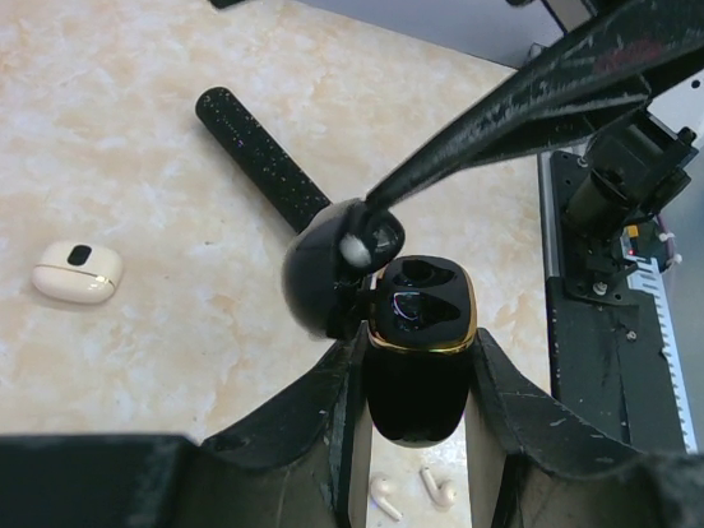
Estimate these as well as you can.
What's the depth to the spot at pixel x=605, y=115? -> Roughly 14.6 centimeters
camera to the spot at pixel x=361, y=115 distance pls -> Roughly 59.6 centimeters
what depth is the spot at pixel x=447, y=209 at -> Roughly 54.2 centimeters
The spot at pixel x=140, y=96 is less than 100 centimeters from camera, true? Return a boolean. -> True
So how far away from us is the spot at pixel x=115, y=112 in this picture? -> Roughly 52.9 centimeters
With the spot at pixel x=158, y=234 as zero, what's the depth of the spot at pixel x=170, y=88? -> Roughly 9.5 centimeters
